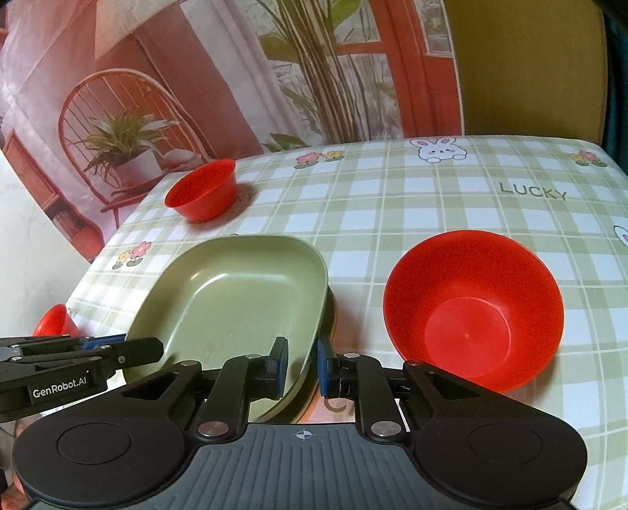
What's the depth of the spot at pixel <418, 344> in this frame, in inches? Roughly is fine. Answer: Depth: 7 in.
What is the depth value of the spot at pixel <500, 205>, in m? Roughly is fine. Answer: About 0.26 m from the camera.
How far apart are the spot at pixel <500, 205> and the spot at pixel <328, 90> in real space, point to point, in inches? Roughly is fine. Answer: 13 in or so.
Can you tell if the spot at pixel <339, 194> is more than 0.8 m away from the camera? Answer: no
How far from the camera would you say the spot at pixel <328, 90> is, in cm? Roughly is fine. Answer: Close to 43 cm.
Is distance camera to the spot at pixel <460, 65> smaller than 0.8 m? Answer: yes
